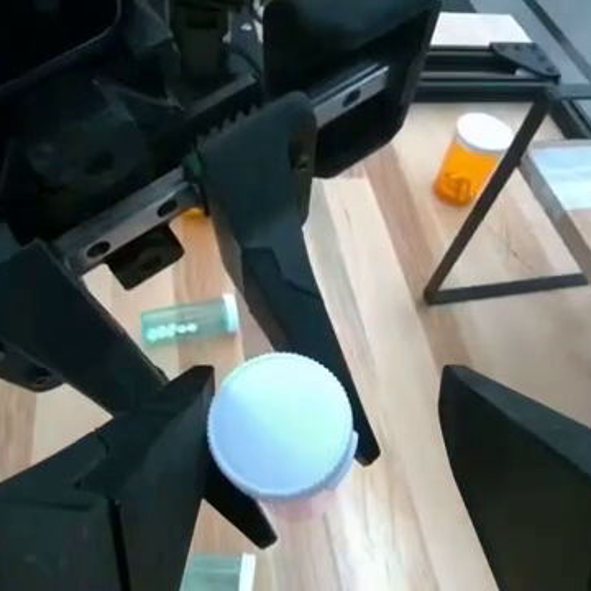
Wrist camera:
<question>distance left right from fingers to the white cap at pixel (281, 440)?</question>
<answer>Left: 0.4 inches.</answer>
